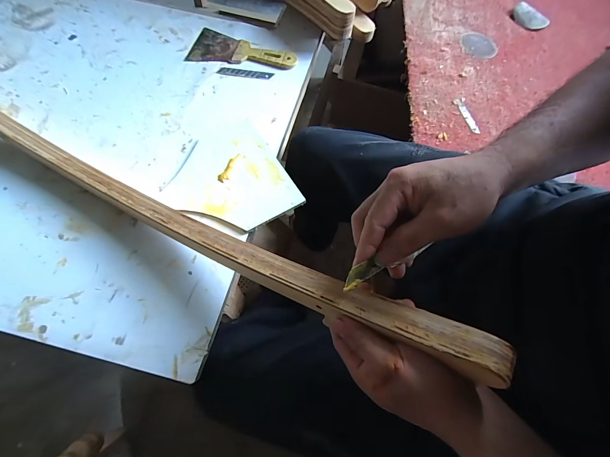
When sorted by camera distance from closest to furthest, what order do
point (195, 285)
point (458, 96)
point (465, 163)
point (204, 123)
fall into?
point (465, 163), point (195, 285), point (204, 123), point (458, 96)

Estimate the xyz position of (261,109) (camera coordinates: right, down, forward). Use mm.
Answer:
(-76, -205, 513)

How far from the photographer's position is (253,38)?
589 mm

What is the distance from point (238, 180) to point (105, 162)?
0.211m

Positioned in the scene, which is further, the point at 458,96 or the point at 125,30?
the point at 458,96

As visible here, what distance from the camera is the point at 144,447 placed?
3.139ft

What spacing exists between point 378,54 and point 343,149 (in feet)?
2.504

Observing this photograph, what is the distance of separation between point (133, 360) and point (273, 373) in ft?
0.540

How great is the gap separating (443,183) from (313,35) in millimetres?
525

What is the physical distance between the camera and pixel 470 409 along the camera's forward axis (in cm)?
22.1

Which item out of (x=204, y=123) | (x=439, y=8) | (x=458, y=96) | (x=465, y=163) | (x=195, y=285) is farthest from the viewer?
(x=439, y=8)

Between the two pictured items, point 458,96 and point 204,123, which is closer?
point 204,123

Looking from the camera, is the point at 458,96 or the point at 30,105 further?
the point at 458,96

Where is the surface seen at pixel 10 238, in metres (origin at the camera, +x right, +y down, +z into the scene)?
(-0.397, 0.013, 0.402)

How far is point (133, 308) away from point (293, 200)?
0.251 metres

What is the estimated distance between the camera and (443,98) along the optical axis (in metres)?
0.657

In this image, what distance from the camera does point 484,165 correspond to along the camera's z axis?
22.8cm

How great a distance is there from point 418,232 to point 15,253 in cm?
50.0

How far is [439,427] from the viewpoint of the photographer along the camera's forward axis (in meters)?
0.219

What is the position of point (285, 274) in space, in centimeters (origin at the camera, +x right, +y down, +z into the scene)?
(-1.9, 4.5, 29.2)

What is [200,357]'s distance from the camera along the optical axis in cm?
35.3

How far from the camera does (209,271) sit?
0.393 meters

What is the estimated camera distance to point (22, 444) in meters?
0.920
